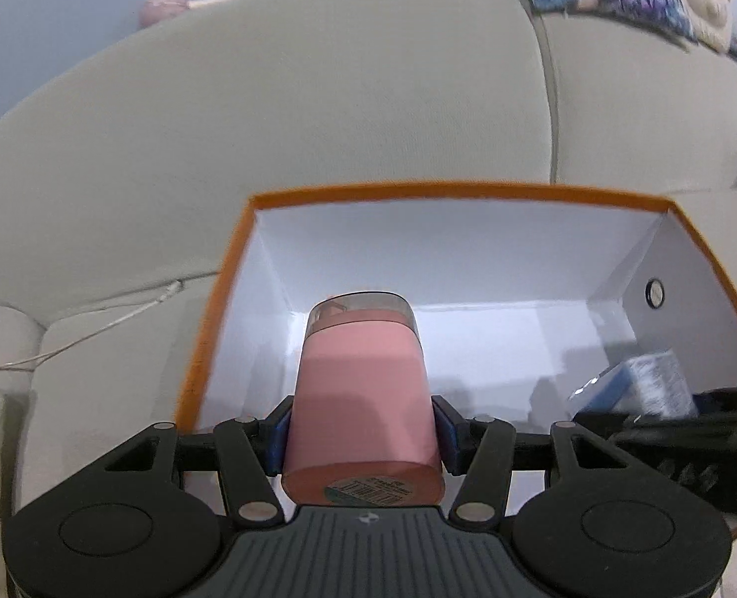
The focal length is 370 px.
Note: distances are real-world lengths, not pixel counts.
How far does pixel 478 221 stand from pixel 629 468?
18.4 centimetres

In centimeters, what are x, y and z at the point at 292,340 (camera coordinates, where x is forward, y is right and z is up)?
(29.0, -6.0, -3.3)

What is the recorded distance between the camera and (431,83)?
0.34 m

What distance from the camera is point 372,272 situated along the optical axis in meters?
0.26

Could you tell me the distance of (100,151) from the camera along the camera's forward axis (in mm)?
308

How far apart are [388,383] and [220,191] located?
320mm

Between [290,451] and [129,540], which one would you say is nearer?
[129,540]

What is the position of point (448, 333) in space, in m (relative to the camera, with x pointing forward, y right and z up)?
(0.281, 0.062, -0.027)

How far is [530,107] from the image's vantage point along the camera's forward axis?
0.36 m

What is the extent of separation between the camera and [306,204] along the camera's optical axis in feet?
0.71

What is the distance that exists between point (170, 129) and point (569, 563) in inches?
16.69

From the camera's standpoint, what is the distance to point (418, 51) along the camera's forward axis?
32.1cm

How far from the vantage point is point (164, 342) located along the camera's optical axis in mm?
319

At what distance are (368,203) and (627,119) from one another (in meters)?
0.43

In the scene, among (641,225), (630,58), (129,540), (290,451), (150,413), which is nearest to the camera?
(129,540)

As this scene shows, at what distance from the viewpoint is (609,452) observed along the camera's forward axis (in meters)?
0.07

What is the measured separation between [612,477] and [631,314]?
0.25 meters

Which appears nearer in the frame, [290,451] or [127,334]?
[290,451]

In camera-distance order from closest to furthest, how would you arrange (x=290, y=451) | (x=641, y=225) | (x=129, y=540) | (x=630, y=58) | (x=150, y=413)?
(x=129, y=540) → (x=290, y=451) → (x=641, y=225) → (x=150, y=413) → (x=630, y=58)

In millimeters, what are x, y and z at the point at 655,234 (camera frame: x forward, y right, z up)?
(207, 208, 49)

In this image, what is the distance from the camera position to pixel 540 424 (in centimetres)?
22.8

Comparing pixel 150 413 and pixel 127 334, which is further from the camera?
pixel 127 334

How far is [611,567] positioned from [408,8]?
437mm
